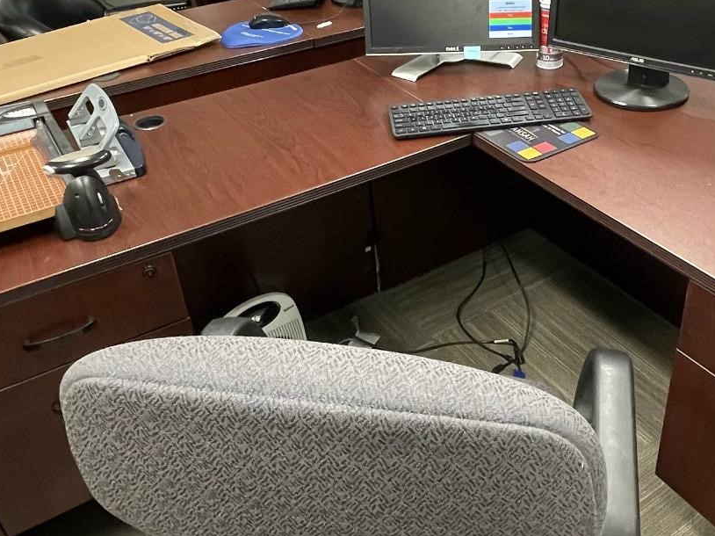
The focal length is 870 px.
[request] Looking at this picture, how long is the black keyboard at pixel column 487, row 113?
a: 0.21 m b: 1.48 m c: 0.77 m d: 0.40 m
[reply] d: 0.40 m
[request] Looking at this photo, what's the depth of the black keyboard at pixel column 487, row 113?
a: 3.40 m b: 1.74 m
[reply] b: 1.74 m
